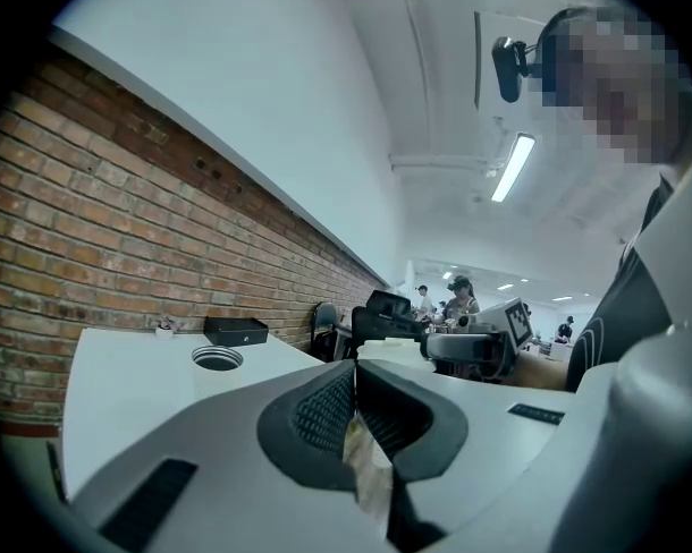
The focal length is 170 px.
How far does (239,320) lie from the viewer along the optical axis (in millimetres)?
695

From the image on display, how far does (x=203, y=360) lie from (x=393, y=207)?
2427 mm

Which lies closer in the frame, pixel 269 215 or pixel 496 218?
pixel 269 215

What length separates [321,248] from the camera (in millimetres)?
1212

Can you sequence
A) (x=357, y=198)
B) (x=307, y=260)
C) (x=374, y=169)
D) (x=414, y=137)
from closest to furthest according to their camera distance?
(x=307, y=260) < (x=357, y=198) < (x=374, y=169) < (x=414, y=137)

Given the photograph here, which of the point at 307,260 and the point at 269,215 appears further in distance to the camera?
the point at 307,260

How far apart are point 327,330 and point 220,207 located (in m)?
1.160

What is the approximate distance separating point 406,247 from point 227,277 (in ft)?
10.153

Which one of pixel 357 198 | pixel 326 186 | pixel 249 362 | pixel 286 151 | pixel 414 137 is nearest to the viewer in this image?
pixel 249 362

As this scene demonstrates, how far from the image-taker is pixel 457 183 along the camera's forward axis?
6.837 ft

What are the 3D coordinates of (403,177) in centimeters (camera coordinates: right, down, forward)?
(89.1, -157.0, 239.5)

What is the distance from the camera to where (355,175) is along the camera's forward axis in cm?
116.3

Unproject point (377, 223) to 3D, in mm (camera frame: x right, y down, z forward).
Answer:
(329, -562, 1754)

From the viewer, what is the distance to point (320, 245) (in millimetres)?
1189

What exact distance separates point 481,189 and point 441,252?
125.7 centimetres

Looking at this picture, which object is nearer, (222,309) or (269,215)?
(222,309)

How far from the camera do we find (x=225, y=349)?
1.663 feet

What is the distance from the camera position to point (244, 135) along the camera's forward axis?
0.434 metres

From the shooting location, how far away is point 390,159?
5.828 feet

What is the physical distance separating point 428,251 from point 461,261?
62.6 centimetres

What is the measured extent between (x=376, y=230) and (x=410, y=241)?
5.566 feet

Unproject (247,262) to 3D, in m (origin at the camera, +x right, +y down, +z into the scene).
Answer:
(-0.447, -0.065, 0.722)

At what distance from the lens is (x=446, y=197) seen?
8.197 feet
